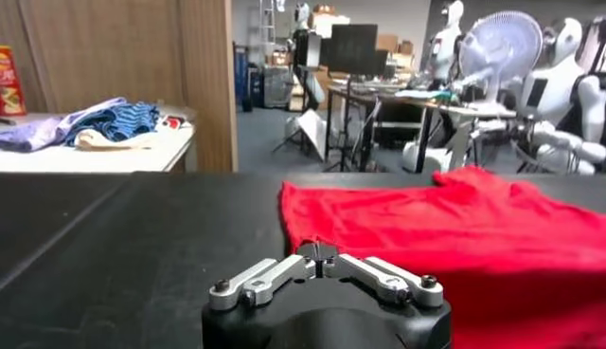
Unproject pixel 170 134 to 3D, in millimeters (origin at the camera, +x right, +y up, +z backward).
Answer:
(-362, 112, -846)

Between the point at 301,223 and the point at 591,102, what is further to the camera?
the point at 591,102

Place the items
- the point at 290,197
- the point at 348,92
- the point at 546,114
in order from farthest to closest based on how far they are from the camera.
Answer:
the point at 348,92 → the point at 546,114 → the point at 290,197

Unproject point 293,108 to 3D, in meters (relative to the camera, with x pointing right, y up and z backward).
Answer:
(-0.202, 1.287, -6.010)

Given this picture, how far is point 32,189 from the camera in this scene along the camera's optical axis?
0.482 m

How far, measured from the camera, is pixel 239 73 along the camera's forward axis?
723.1 cm

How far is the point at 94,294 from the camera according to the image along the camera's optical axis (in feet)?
0.925

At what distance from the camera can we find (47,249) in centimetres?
34.0

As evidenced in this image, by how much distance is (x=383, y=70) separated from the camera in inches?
151.20

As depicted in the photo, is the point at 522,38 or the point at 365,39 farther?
the point at 365,39

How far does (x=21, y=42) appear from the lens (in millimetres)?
1044

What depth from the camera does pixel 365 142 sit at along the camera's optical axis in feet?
7.626

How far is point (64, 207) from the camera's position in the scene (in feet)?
1.418

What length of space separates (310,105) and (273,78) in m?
2.397

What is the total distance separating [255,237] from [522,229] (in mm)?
356

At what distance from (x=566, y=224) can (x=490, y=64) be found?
1.350 meters

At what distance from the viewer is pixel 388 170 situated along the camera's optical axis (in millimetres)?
3084

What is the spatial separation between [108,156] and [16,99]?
611 mm

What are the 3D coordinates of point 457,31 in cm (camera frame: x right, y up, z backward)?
(128.3, 119.1, -256.3)

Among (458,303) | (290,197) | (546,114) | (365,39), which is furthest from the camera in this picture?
(365,39)

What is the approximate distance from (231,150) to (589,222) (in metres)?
0.869

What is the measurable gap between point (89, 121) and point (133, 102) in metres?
0.571
